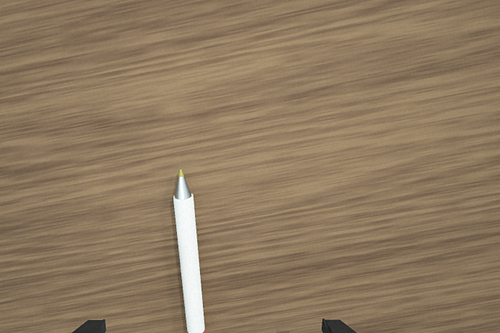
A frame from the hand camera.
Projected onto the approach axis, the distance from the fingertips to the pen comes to 0.025 m.
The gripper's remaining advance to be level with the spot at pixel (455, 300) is 0.036 m.
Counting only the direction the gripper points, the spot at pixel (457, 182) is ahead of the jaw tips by 0.033 m.
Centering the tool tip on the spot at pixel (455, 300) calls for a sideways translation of 0.130 m to the right.
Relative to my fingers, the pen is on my left.
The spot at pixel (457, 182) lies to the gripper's right.
